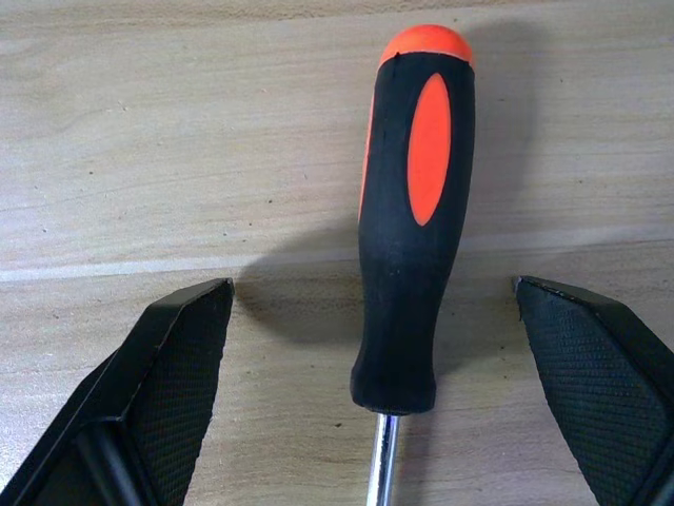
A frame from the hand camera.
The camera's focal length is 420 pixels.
Prompt: Based on this photo, what's the distance between the slim screwdriver at <410, 212> and the point at <92, 284> (centimetres)?
Response: Around 8.5 centimeters.

Prompt: Is the point at <92, 284> nearer the camera than the slim screwdriver at <410, 212>, or is it the reverse?
Response: The slim screwdriver at <410, 212>, I think.

Prompt: What depth does the camera see the point at <597, 120> at (centimetres)?
Response: 10.8 centimeters or so.

Prompt: In this image, is the point at <254, 293> over 6.5 centimeters away from the camera? Write 1 for yes and 0 for no.
Response: 1

